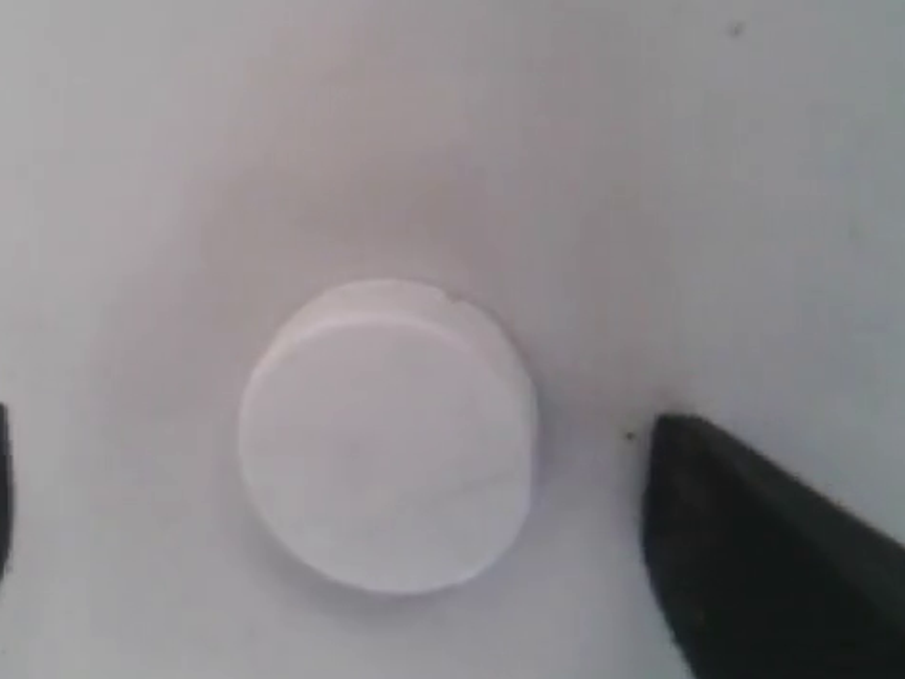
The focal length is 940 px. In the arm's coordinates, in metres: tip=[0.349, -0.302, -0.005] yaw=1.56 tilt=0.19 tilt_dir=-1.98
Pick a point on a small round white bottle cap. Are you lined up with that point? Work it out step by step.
Small round white bottle cap: at (389, 435)
Spot straight below the gripper: (349, 461)
Error right in the image ≈ 0.005 m
Error up in the image ≈ 0.004 m
Image right, in the arm's axes = (cos(yaw), sin(yaw)) = (cos(1.56), sin(1.56)) = (0.011, 1.000)
Image up, in the arm's axes = (-sin(yaw), cos(yaw)) = (-1.000, 0.011)
Move = error right × image right + error up × image up = 0.005 × (0.011, 1.000) + 0.004 × (-1.000, 0.011) = (-0.004, 0.005) m
Goal = tip + move = (0.349, -0.302) + (-0.004, 0.005) = (0.345, -0.297) m
Length of the move = √((-0.004)² + 0.005²) = 0.006 m
Lined up (within 0.02 m)? 0.006 < 0.02, so yes
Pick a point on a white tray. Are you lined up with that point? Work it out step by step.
White tray: at (337, 43)
Spot straight below the gripper: (349, 461)
Error right in the image ≈ -0.004 m
Error up in the image ≈ 0.053 m
Image right, in the arm's axes = (cos(yaw), sin(yaw)) = (cos(1.56), sin(1.56)) = (0.011, 1.000)
Image up, in the arm's axes = (-sin(yaw), cos(yaw)) = (-1.000, 0.011)
Move = error right × image right + error up × image up = -0.004 × (0.011, 1.000) + 0.053 × (-1.000, 0.011) = (-0.053, -0.003) m
Goal = tip + move = (0.349, -0.302) + (-0.053, -0.003) = (0.296, -0.305) m
Length of the move = √((-0.053)² + (-0.003)²) = 0.053 m
Lined up (within 0.02 m)? 0.053 ≥ 0.02, so no
